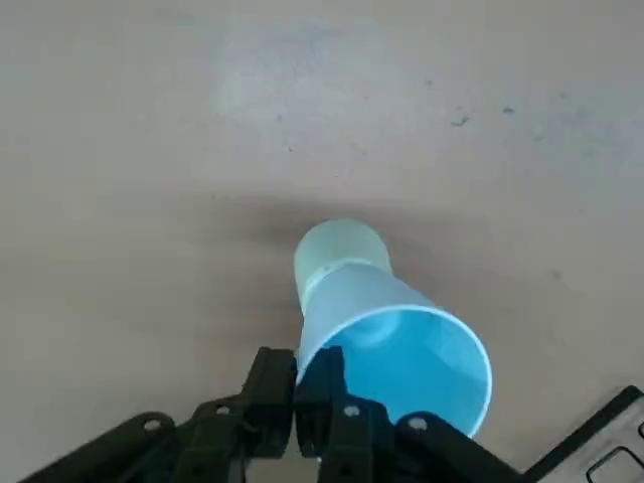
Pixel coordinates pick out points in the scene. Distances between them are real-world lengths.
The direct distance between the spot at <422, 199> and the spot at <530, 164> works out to 3.3 in.
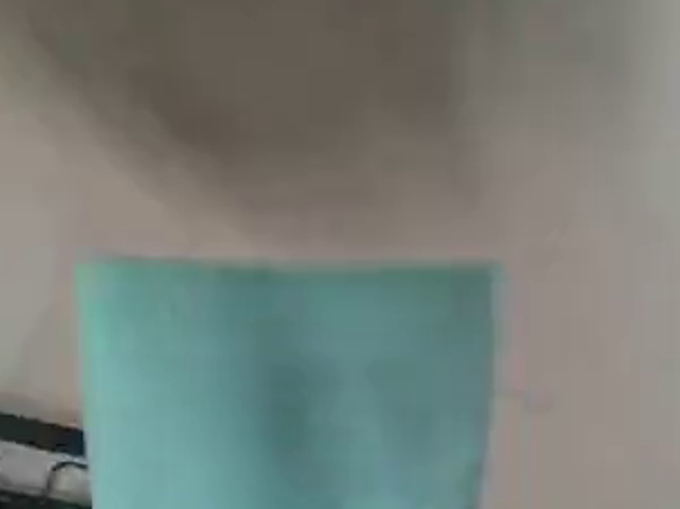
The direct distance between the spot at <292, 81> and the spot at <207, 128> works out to 1.2 in.
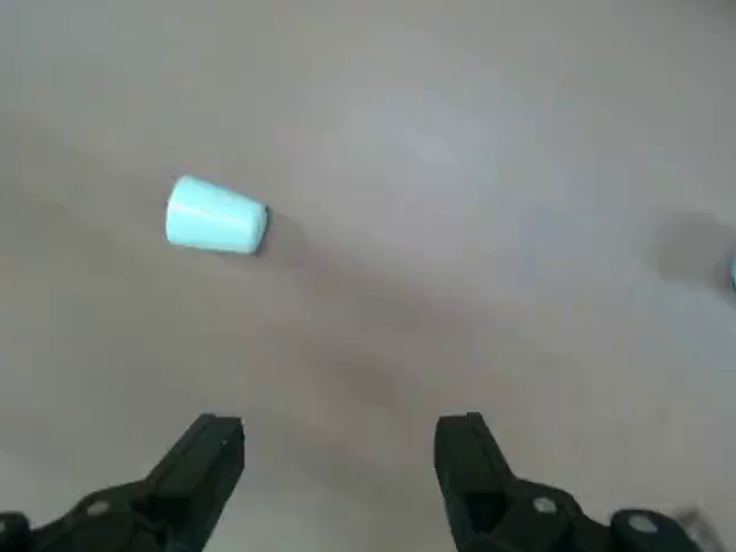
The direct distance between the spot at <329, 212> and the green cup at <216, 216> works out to 4.7 in.
